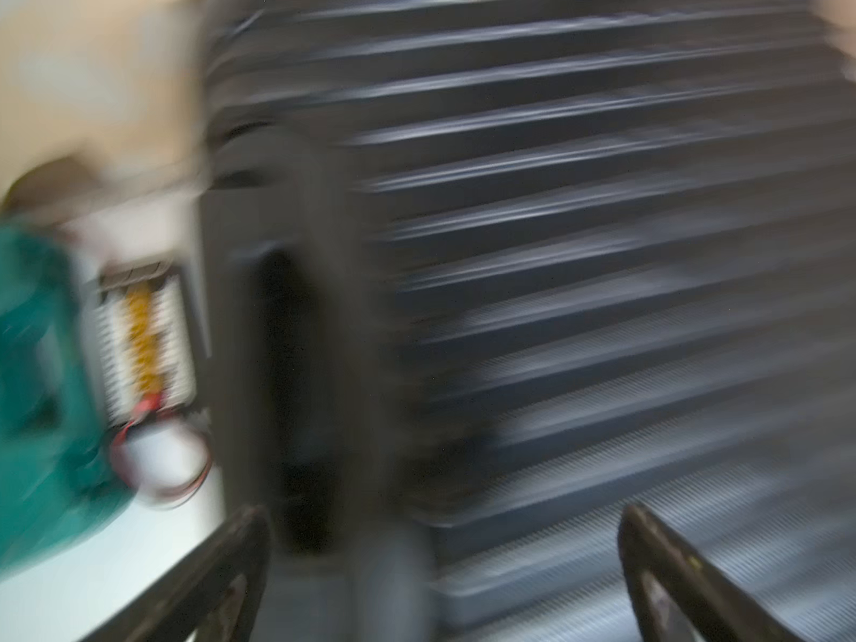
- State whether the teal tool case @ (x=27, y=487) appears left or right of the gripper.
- Left
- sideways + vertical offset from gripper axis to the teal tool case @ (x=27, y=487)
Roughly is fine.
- 28 cm left; 12 cm down
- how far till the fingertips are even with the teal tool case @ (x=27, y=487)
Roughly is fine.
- About 11 cm
